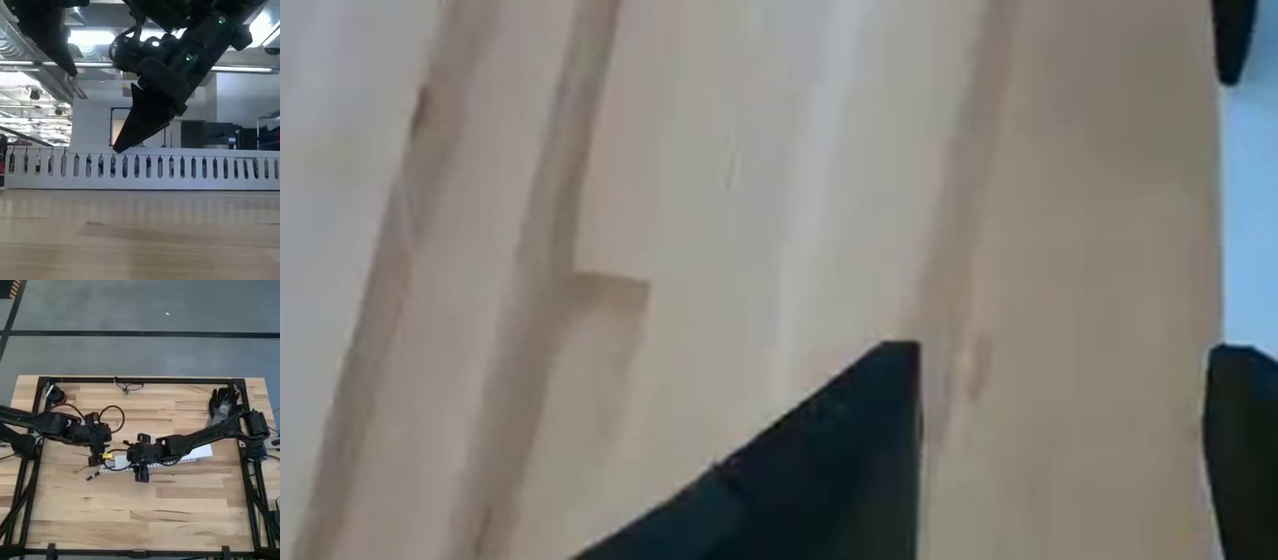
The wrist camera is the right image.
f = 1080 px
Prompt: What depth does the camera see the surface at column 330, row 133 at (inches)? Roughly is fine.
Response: 14 inches.

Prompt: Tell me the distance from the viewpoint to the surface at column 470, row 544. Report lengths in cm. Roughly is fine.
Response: 33 centimetres.

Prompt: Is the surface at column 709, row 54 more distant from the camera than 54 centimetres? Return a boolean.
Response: False

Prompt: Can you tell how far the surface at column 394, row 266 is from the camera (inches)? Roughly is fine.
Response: 14 inches.

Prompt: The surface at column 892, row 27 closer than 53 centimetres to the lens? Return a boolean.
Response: True

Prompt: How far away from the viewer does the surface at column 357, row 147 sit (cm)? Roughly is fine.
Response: 36 centimetres.

